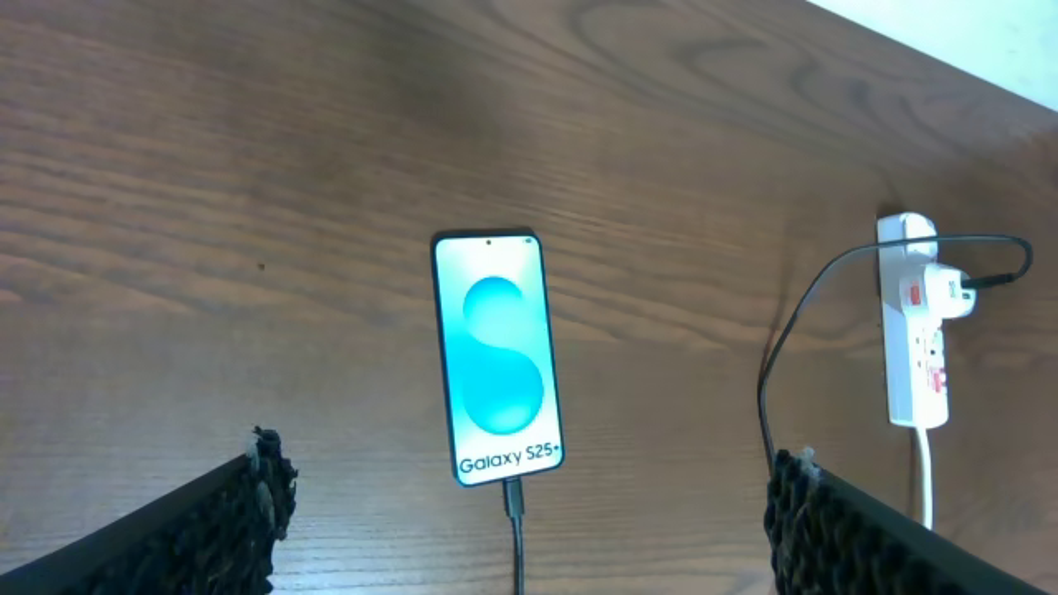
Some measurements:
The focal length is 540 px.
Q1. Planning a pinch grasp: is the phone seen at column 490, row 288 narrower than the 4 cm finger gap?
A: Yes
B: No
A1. B

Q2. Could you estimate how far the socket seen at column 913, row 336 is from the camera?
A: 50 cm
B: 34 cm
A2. A

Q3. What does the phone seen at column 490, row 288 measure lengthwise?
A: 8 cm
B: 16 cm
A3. B

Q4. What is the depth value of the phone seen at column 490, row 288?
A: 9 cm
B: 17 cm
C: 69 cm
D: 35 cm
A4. D

